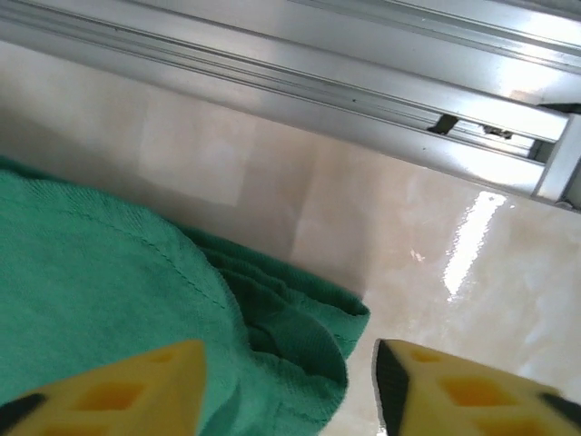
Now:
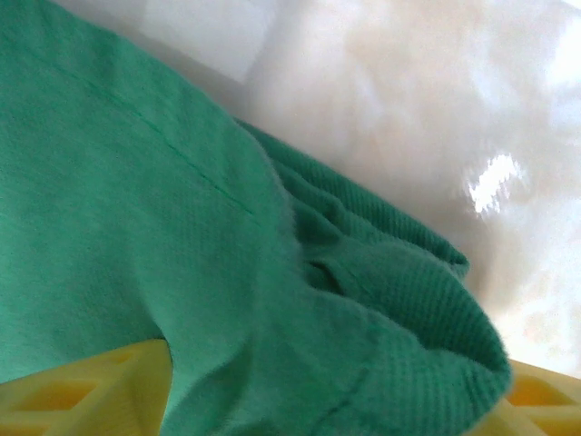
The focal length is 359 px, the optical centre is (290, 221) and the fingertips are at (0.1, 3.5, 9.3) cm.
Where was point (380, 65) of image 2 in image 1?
[298, 199]
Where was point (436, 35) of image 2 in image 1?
[326, 181]
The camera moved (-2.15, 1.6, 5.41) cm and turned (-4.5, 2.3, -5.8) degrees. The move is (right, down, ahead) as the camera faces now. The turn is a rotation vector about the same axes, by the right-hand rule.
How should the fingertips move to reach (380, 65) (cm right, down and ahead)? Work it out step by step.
Match in image 1: (298, 199)
Lens distortion: small
Corrected for the turn = (298, 199) rotated by (4.5, -2.3, 5.8) degrees = (287, 171)
Parallax in y = 171 - 65 = 106 px
Pixels from centre = 171 - 221 = -50 px
Depth = (focal length · move down - pixels from centre · move ahead) / parallax = (359 · 1.6 - (-50) · 5.41) / 106 = (574.4 - (-270.5)) / 106 = 844.9 / 106 = 8.0 cm
Right of the camera = (x - centre x) · depth / focal length = (380 - 290) · 8.0 / 359 = 2.0 cm
Down from the camera = (y - centre y) · depth / focal length = (65 - 221) · 8.0 / 359 = -3.5 cm
From the fingertips = (right, down, depth) - fingertips = (2.0, -3.5, 8.0) - (0.1, 3.5, 9.3) = (1.9, -7.0, -1.3) cm
Would closing now pinch that exact spot? no
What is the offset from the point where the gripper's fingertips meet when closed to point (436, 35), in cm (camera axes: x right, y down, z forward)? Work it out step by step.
Match in image 1: (326, 181)
Lens distortion: small
Corrected for the turn = (326, 181) rotated by (4.5, -2.3, 5.8) degrees = (317, 156)
Parallax in y = 156 - 35 = 121 px
Pixels from centre = 156 - 221 = -65 px
Depth = (focal length · move down - pixels from centre · move ahead) / parallax = (359 · 1.6 - (-65) · 5.41) / 121 = (574.4 - (-351.65)) / 121 = 926.05 / 121 = 7.7 cm
Right of the camera = (x - centre x) · depth / focal length = (436 - 290) · 7.7 / 359 = 3.1 cm
Down from the camera = (y - centre y) · depth / focal length = (35 - 221) · 7.7 / 359 = -4.0 cm
From the fingertips = (right, down, depth) - fingertips = (3.1, -4.0, 7.7) - (0.1, 3.5, 9.3) = (3.0, -7.5, -1.6) cm
Would closing now pinch that exact spot? no
